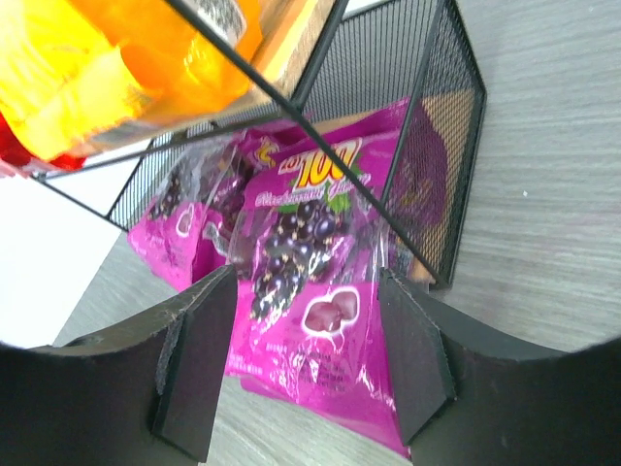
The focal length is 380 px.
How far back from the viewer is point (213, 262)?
28.3cm

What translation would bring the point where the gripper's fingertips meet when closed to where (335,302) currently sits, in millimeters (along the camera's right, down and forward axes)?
(15, 18, 49)

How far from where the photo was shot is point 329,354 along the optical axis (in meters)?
0.19

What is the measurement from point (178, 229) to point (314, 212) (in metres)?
0.14

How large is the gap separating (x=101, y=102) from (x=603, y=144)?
25.8 cm

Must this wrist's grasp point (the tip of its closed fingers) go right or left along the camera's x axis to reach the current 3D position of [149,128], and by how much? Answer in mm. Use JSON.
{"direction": "left", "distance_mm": 57}

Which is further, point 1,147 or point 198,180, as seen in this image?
point 198,180

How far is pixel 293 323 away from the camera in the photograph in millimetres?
208

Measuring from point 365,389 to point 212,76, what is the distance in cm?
14.7

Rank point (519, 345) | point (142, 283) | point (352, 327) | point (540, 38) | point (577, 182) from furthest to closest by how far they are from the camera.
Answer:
point (142, 283) > point (540, 38) > point (577, 182) > point (352, 327) > point (519, 345)

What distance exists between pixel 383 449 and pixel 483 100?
243mm

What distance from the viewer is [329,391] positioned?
0.19 metres

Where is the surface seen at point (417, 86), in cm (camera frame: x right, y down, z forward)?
(5.4, -7.5, 19.4)

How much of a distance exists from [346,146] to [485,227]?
0.330 feet

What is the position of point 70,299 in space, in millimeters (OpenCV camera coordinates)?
(-352, 98, 548)

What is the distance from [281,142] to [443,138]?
12.8 centimetres

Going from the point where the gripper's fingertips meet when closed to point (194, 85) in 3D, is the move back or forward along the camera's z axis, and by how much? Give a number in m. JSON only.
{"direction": "back", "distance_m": 0.034}

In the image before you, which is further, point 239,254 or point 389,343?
point 239,254

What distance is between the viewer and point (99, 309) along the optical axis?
0.48 metres

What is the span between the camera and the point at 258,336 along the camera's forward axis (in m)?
0.22

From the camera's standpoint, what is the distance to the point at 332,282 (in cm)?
20.5

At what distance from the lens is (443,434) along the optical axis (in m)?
0.08

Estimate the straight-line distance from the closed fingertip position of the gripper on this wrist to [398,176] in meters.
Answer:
0.07

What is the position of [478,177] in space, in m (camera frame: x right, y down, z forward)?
(0.113, -0.038, 0.257)

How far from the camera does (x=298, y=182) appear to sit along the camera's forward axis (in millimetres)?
248

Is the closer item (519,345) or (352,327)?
(519,345)

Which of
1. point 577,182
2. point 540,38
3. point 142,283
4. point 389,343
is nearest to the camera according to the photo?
point 389,343
